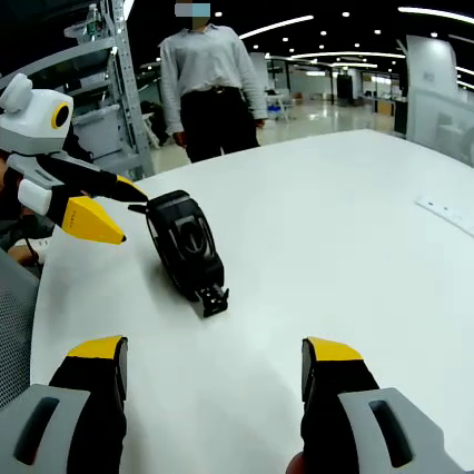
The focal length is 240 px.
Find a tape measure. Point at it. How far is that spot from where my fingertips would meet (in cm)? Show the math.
Where the fingertips would meet: at (223, 327), depth ≈ 12.5 cm
Tape measure: at (187, 242), depth ≈ 20.8 cm
Ahead = object depth − fingertip depth = 20.8 − 12.5 = 8.3 cm
Right of the fingertips ≈ -3.0 cm
Down from the fingertips ≈ -4.2 cm
Distance = √(ahead² + right² + down²) = √(8.3² + (-3.0)² + (-4.2)²) = 9.8 cm
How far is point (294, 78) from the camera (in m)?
4.872
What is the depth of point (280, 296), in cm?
21.2
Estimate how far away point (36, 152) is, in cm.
16.6
